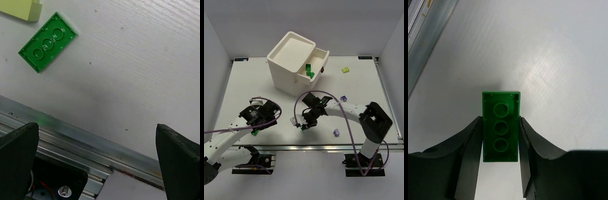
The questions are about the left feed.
[request] how far left-right is the green lego near (48, 49) relative to the hand
A) 57 millimeters right
B) 57 millimeters left
[reply] B
[request] What is the projected distance from the fingertips to the pale yellow-green lego near (13, 4) along the approach direction?
A) 80 millimeters
B) 122 millimeters
[reply] B
[request] From the wrist camera, does the pale yellow-green lego near (13, 4) show up left or right of the gripper?
A) right
B) left
[reply] B
[request] Advance the TCP 220 millimeters along its approach direction: would it remain short of the green lego near (48, 49)?
A) No
B) Yes
[reply] A
